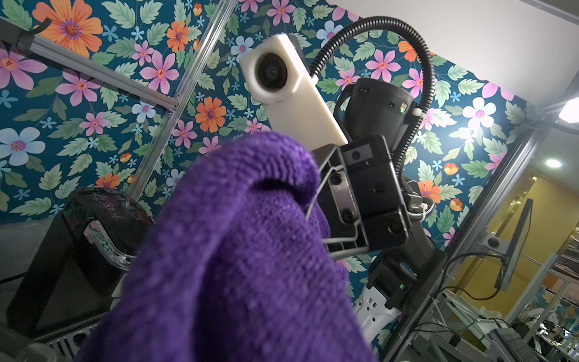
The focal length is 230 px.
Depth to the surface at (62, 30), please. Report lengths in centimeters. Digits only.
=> 45.0
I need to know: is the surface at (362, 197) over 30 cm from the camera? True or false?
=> false
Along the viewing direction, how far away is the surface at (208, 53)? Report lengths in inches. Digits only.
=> 30.5
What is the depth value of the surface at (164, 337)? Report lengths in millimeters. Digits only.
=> 46
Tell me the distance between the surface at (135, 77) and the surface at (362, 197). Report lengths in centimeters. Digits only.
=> 72.9
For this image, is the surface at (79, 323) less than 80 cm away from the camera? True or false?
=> true
